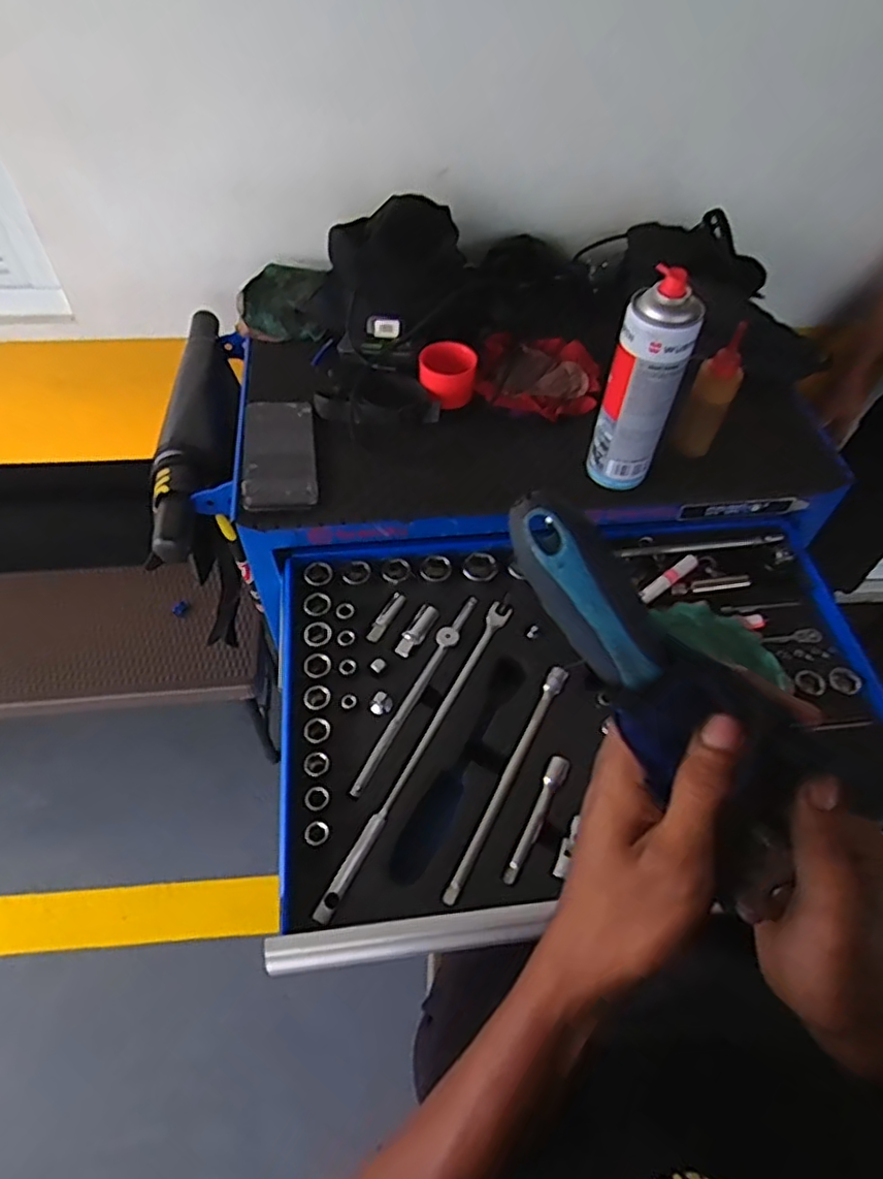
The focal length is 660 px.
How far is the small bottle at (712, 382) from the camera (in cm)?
70.4
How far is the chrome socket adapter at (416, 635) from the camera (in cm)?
69.2
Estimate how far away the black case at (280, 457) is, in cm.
72.7
